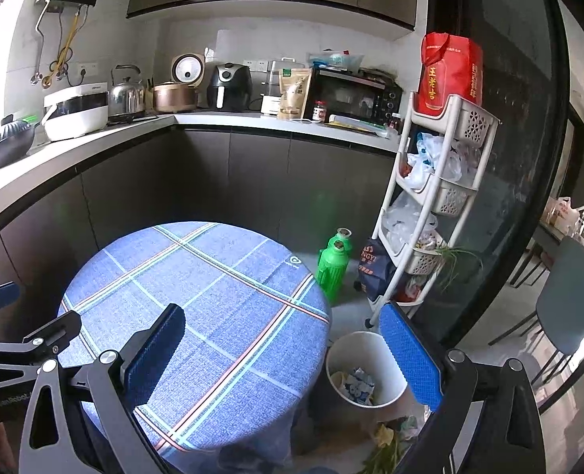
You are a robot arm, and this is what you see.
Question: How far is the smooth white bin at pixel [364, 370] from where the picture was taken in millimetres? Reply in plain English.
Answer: Depth: 572 millimeters.

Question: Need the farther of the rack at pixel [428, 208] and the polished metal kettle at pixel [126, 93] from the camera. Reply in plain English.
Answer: The polished metal kettle is the more distant one.

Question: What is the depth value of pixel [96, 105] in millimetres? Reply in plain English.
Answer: About 621 millimeters from the camera.

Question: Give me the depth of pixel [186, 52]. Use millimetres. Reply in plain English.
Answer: 1273 millimeters, roughly.

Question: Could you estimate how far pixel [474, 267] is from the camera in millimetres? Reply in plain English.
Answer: Close to 716 millimeters.

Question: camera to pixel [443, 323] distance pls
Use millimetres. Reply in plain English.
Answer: It's 850 millimeters away.

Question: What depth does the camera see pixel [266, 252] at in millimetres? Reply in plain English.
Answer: Estimated at 590 millimeters.

